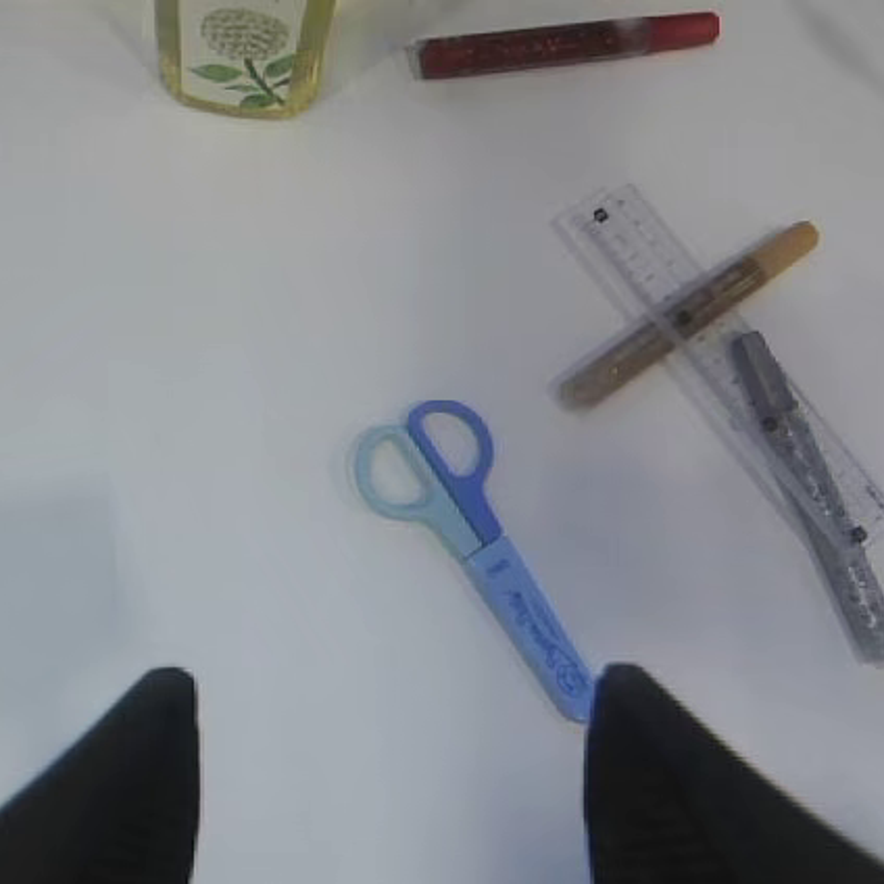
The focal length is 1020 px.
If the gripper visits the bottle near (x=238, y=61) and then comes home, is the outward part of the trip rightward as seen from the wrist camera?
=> no
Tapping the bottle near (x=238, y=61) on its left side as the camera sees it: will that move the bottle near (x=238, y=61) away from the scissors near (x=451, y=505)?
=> no
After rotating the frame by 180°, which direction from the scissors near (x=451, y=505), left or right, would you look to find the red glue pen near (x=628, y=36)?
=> left
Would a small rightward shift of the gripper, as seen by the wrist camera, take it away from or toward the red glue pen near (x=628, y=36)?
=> toward
